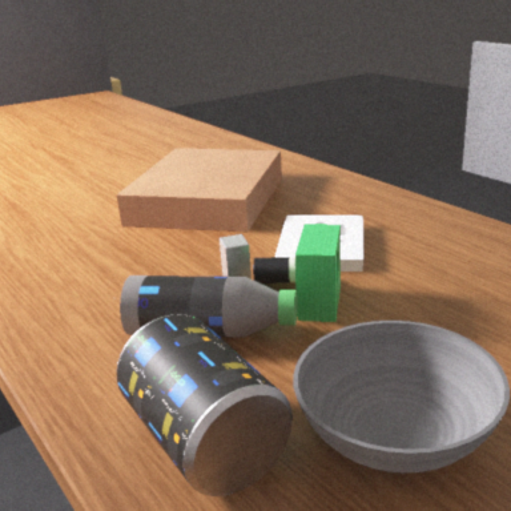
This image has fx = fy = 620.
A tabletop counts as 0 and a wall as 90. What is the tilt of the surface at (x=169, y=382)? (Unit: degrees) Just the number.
38
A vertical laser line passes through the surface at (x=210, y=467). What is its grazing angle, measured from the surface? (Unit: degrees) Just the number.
0
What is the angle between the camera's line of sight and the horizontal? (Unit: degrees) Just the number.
25
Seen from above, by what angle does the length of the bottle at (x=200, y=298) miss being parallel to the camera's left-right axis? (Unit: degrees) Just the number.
9
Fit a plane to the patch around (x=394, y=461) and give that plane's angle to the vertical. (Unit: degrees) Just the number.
22
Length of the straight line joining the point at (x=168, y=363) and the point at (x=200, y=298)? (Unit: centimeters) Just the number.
13.0
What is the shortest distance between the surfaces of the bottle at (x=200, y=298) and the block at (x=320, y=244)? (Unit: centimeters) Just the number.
0.5
